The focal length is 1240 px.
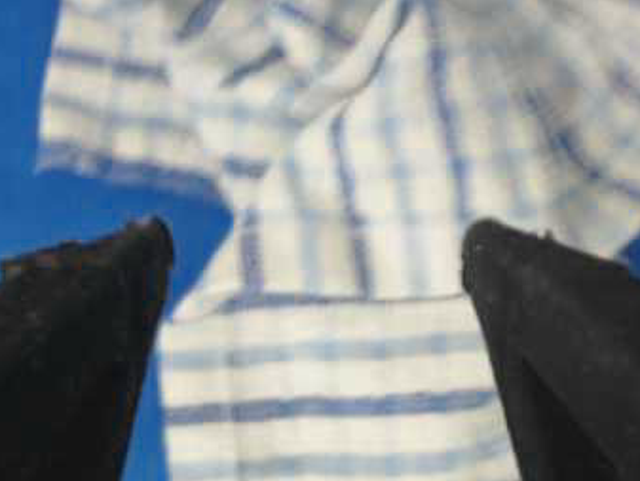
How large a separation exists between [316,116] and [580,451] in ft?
0.661

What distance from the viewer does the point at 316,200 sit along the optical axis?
1.031 ft

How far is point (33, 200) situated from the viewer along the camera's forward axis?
0.317 metres

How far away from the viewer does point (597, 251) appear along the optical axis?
0.326m

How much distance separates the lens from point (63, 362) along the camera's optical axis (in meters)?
0.112

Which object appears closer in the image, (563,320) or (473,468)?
(563,320)

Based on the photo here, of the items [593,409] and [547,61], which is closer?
[593,409]

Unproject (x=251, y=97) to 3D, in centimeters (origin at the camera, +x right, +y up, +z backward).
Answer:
(-1.8, 3.7, -32.0)

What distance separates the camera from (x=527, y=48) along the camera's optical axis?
1.073ft

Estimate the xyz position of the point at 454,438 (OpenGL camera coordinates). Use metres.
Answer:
(0.034, -0.049, -0.311)

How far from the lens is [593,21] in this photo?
1.081 ft

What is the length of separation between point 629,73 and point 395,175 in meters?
0.071

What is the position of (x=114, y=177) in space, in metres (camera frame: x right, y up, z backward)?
(-0.053, 0.016, -0.321)

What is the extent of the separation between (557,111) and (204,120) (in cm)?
9.4

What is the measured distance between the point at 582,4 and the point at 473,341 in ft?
0.313

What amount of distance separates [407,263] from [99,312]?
197 millimetres

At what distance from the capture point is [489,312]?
144 mm

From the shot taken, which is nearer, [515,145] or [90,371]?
[90,371]

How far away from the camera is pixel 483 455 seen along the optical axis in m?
0.311

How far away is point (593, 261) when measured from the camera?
13.1 centimetres

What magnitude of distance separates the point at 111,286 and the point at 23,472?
28mm
